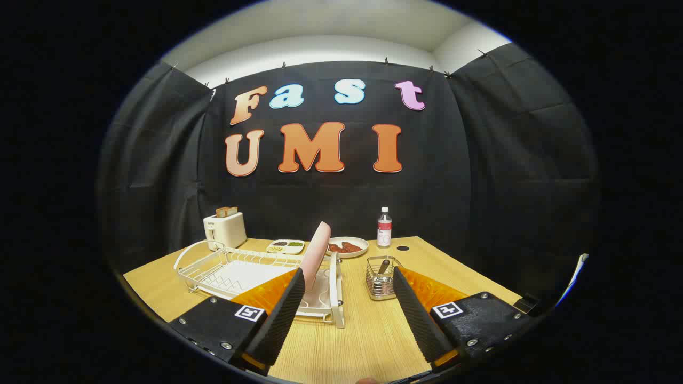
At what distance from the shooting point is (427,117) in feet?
2.83

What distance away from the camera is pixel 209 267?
405 millimetres

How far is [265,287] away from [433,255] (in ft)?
1.99

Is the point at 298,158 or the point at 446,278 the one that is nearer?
the point at 446,278

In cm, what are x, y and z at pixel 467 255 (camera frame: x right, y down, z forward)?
(71.9, 38.4, 79.4)

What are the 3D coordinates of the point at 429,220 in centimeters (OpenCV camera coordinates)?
(46.0, 13.2, 87.1)

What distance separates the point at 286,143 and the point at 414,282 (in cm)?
93.4

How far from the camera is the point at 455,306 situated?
0.06 m

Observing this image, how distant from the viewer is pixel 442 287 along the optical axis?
0.305ft

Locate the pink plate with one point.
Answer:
[316, 248]

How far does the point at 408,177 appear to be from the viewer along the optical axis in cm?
87.4

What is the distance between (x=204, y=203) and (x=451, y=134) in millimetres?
1606

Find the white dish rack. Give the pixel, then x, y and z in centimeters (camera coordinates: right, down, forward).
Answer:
(213, 269), at (-42.3, 26.0, 39.7)

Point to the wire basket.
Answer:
(380, 280)

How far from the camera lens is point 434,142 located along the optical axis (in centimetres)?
85.8

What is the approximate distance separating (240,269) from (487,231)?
1129 millimetres

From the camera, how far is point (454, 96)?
0.81 m

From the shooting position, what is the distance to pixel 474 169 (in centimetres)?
78.9

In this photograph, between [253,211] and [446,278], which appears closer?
[446,278]
